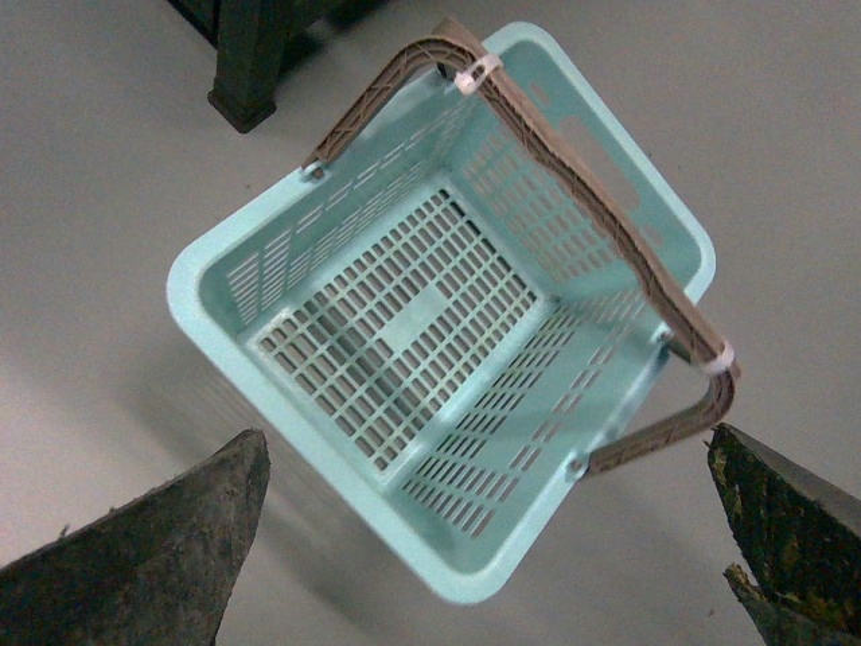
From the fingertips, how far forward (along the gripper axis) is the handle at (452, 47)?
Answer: ~22.5 centimeters.
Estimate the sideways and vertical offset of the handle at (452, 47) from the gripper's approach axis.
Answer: Right: 0.2 centimeters, up: 5.6 centimeters.
